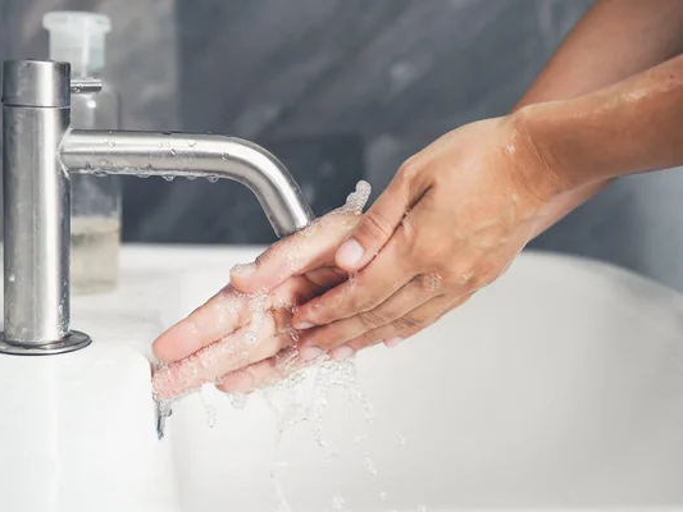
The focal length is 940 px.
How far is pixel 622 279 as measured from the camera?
2.76ft

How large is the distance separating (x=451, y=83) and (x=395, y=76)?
0.07 m

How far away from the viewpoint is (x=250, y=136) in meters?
1.08

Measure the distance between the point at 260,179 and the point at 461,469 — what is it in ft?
1.12

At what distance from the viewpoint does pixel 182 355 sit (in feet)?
1.99

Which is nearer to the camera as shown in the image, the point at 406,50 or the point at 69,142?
the point at 69,142

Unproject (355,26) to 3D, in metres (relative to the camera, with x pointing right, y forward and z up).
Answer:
(0.02, 1.06, 0.26)

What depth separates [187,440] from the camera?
2.39ft

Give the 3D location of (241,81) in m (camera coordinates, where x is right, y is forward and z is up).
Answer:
(-0.11, 1.07, 0.20)

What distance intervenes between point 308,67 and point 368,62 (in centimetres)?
7

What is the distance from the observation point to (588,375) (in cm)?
78

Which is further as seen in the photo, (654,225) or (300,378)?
(654,225)

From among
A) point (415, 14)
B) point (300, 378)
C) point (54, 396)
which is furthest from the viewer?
point (415, 14)

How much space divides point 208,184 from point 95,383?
0.58 meters

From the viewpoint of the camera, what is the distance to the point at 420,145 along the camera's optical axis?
42.5 inches

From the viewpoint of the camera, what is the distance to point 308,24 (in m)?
1.06

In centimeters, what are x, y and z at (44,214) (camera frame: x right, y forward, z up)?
(-17, 55, 2)

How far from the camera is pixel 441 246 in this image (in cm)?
60

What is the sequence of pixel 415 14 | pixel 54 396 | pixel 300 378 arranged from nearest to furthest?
pixel 54 396 < pixel 300 378 < pixel 415 14

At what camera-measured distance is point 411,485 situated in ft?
2.45

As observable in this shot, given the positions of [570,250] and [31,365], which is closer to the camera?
[31,365]

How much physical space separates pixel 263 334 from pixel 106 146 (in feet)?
0.61

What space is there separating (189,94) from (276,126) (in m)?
0.10
